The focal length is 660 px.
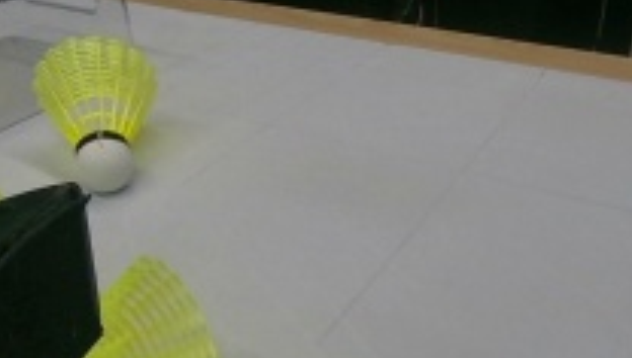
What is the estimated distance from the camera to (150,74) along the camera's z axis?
362mm

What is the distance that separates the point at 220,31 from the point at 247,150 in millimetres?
203

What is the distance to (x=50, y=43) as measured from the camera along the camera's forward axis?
39.9cm

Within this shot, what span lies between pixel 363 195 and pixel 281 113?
0.338ft

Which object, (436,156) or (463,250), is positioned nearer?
(463,250)

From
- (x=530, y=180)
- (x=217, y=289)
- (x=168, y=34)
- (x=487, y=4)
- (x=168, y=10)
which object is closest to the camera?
(x=217, y=289)

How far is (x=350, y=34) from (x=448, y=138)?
0.589 ft

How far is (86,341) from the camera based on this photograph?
86 mm

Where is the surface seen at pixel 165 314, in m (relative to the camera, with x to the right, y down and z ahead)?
(-0.043, 0.039, 0.194)

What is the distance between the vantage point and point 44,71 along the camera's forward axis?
348 millimetres

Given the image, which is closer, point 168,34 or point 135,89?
point 135,89

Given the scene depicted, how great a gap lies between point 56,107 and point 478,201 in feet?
0.704

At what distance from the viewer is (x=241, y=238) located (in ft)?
0.947

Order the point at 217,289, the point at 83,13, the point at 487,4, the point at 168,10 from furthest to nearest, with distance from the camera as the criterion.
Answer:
the point at 487,4 > the point at 168,10 > the point at 83,13 > the point at 217,289

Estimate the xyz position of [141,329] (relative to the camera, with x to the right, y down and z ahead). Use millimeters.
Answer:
(-49, 43, 191)

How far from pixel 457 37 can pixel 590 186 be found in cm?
21.8

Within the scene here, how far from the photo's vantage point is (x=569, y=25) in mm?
1622

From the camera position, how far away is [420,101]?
0.397 m

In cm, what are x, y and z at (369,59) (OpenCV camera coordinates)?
(3.8, -8.4, 46.1)

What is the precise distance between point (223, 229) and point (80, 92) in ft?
0.361

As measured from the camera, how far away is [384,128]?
369 mm

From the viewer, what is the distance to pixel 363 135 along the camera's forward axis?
363 mm

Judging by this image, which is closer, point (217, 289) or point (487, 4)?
point (217, 289)
